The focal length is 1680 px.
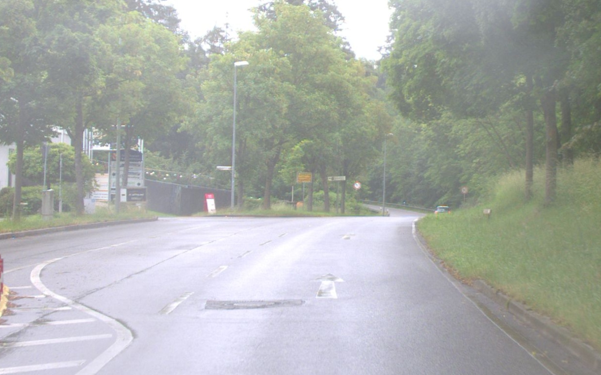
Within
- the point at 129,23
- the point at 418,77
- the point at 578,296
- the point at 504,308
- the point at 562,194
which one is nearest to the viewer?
the point at 578,296

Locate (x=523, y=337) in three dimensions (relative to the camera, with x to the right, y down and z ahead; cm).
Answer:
(206, 137, 1549)

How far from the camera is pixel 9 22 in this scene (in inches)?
1553

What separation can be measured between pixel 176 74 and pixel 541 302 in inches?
1991

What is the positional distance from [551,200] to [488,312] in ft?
81.3

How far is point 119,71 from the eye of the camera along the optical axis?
2286 inches

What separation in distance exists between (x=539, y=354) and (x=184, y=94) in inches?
2159

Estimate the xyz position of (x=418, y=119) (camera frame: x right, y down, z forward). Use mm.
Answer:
(4373, -2483, 61978)

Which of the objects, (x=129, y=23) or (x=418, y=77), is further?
(x=418, y=77)

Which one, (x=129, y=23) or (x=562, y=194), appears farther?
(x=129, y=23)

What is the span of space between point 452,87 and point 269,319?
42.6 metres

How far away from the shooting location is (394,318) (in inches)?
694

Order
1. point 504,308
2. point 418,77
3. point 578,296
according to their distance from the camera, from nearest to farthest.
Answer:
point 578,296 → point 504,308 → point 418,77

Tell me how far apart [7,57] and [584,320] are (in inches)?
1412

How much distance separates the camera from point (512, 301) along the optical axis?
18.4 meters

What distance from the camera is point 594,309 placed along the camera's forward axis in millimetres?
14778

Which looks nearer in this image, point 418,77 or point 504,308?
point 504,308

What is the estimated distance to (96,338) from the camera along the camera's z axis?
636 inches

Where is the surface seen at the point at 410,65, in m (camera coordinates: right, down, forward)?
(3.92, -4.32, 59.98)

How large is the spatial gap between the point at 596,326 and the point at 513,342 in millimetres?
1271

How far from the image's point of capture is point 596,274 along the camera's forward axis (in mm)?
18596

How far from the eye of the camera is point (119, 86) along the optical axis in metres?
50.8

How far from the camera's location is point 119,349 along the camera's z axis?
1458 centimetres
